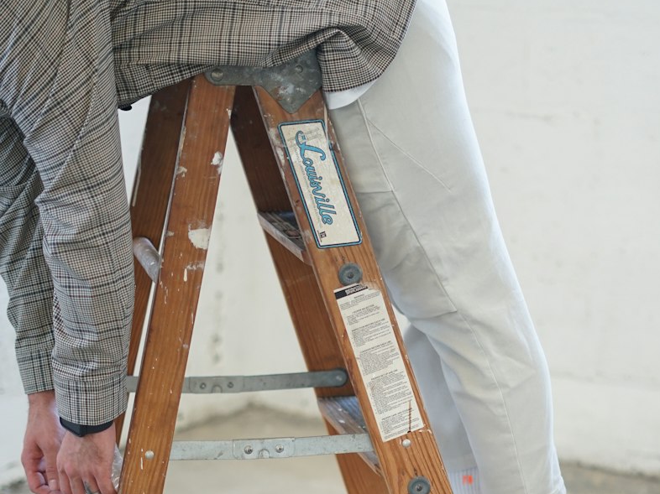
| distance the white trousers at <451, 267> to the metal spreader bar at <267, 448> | 0.38 meters |
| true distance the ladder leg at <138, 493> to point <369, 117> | 0.62 meters |
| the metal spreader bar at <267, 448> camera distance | 2.75 meters |
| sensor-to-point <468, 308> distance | 2.67 meters |
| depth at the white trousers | 2.67 meters |
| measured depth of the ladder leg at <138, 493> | 2.65 meters |
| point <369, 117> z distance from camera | 2.59 meters |
